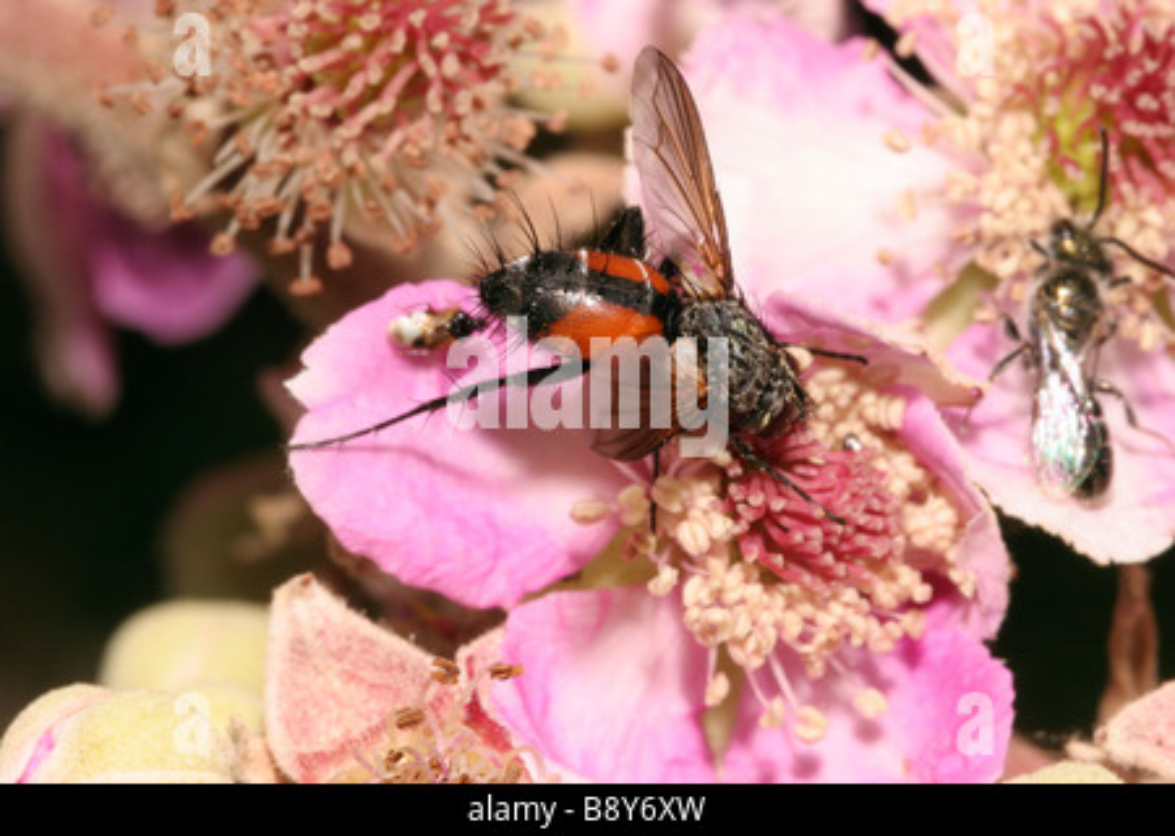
What's the z-distance of the small dark fly @ column 646, row 299 from the camera (centimetres)? Format: JSON
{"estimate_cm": 7.0}
Next, the distance between the pink flower @ column 703, row 549 and the small dark fly @ column 646, row 299. In centimetres, please. Format: JSON
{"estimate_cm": 0.7}
How far does the camera sit from the pink flower @ column 703, row 549 (centimetres)? Format: JSON
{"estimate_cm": 7.2}
What's the camera's distance to point column 648, row 429 (centimetres)? Format: JSON
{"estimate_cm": 6.9}
what is distance of point column 481, row 6 to the camera
In centimetres, please. Format: JSON
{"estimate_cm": 7.9}
In this picture, how far from the camera is point column 194, row 544 (centimetres)? Format: JSON
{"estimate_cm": 8.8}
